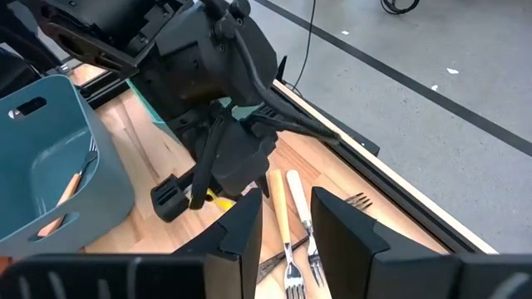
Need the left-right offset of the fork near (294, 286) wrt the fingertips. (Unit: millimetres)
My estimate is 27 millimetres right.

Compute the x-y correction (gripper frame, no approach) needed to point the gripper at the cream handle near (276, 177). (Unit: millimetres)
Go 8 millimetres right and 126 millimetres down.

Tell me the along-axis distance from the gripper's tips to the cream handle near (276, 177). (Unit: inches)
About 10.7 inches, forward only.

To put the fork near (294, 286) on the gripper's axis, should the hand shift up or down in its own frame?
Move the gripper down.

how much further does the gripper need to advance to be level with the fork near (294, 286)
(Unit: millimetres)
Close to 154 millimetres.

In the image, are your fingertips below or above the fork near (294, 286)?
The fingertips appear above the fork near (294, 286) in the image.

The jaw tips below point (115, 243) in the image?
No.

